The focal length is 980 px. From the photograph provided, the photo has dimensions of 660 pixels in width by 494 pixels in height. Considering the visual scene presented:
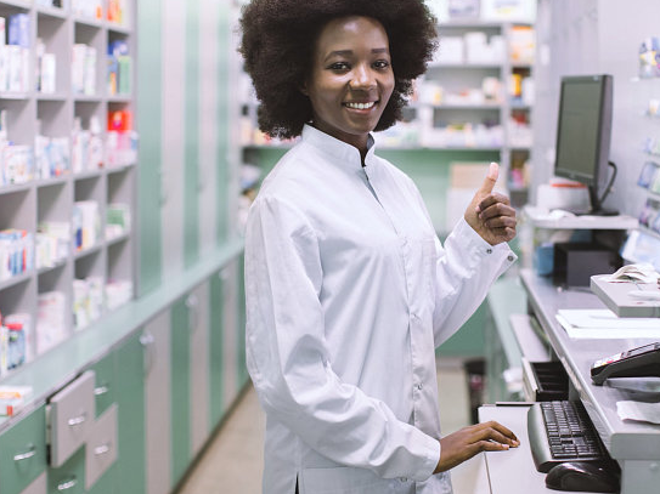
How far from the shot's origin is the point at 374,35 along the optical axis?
1868mm

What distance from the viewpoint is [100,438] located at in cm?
325

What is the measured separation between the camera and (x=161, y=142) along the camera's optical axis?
4.53 metres

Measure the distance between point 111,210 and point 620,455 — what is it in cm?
281

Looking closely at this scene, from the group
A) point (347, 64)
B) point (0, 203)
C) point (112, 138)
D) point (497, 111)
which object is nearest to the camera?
point (347, 64)

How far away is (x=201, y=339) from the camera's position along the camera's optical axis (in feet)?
15.6

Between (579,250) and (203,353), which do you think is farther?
(203,353)

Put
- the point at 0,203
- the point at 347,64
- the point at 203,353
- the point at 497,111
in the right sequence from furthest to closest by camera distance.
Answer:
the point at 497,111 > the point at 203,353 > the point at 0,203 > the point at 347,64

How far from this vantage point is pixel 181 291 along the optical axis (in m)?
4.39

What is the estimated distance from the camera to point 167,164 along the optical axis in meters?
4.65

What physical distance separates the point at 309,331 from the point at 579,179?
2207 mm

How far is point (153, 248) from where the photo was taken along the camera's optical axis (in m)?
4.45

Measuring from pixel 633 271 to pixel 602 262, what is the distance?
1.50 m

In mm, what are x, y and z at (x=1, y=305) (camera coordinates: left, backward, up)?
(1056, -3225, -188)

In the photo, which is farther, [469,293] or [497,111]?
[497,111]

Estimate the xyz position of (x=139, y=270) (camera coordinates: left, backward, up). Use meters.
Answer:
(0.81, -4.23, -0.10)

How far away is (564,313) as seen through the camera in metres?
2.81

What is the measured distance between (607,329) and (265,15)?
4.20ft

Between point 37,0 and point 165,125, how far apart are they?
1.44 m

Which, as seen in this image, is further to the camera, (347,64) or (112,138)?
(112,138)

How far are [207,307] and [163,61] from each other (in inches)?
48.1

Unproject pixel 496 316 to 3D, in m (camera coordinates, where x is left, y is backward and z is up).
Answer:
(-0.76, -4.43, -0.32)

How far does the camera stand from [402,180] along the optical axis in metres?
2.06
